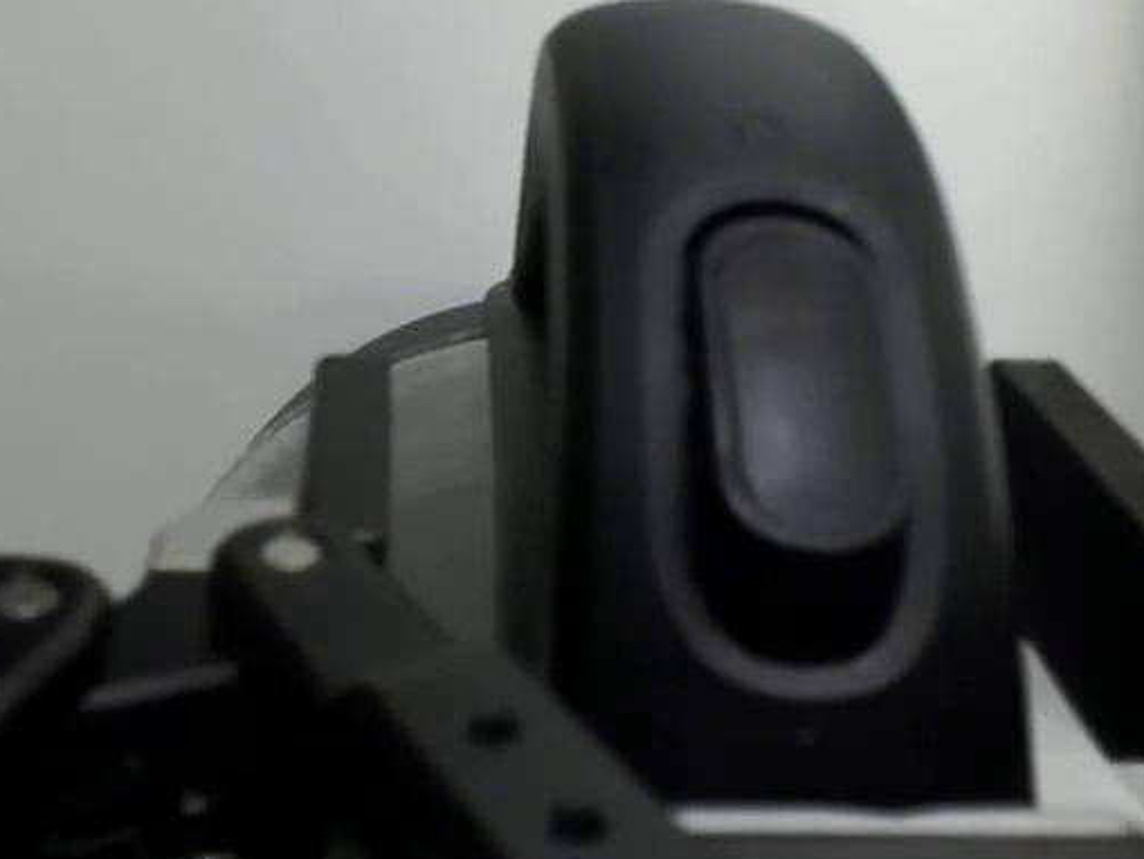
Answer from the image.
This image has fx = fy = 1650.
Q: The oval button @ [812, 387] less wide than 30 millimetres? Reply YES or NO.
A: YES.
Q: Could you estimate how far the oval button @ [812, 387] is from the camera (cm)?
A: 14.4
